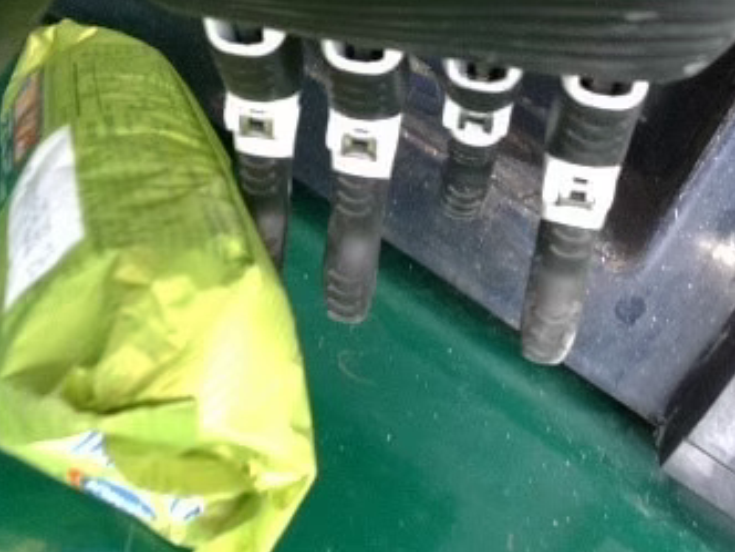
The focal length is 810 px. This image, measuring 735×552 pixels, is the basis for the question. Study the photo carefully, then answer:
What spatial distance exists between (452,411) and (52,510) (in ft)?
0.386

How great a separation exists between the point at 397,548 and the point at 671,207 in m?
0.135

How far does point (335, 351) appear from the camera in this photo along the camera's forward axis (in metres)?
0.215

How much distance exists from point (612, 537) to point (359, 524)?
76 millimetres

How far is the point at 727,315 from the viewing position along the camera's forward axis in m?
0.228

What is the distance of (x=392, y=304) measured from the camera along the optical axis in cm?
25.7

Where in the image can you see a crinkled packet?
[140, 293]

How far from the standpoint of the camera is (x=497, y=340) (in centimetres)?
26.9

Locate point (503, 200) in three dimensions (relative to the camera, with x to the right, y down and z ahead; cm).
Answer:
(4.3, -2.4, 25.3)

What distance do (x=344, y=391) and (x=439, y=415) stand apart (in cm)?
2.8

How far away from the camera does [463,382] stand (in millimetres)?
234

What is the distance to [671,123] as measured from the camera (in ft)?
0.763

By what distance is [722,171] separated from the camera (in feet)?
0.733

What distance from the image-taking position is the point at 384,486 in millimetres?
173

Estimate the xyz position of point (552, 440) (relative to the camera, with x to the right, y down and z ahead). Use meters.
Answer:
(0.053, 0.048, 0.228)
